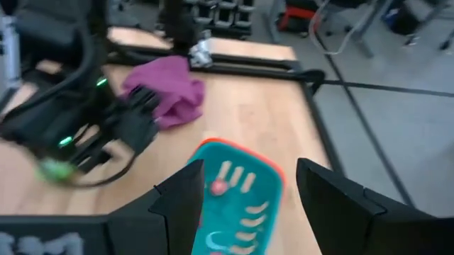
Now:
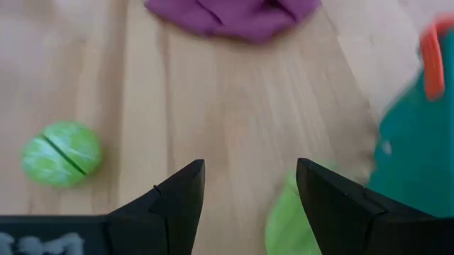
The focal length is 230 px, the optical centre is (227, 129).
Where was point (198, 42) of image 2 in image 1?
hidden
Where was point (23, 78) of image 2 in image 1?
hidden
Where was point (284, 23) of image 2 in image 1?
[176, 123]
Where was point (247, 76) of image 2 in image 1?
[152, 145]
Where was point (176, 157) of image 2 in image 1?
[106, 178]
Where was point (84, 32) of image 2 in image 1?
hidden
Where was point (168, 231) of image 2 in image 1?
on the gripper
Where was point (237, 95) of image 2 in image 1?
[144, 153]
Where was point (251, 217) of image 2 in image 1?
hidden
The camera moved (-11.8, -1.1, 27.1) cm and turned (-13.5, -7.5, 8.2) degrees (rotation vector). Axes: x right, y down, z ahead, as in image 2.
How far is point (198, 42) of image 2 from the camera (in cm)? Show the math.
In image 1: hidden, so can't triangulate
Depth ≈ 25.5 cm
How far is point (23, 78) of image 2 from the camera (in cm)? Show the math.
In image 1: hidden, so can't triangulate
Depth ≈ 23.6 cm
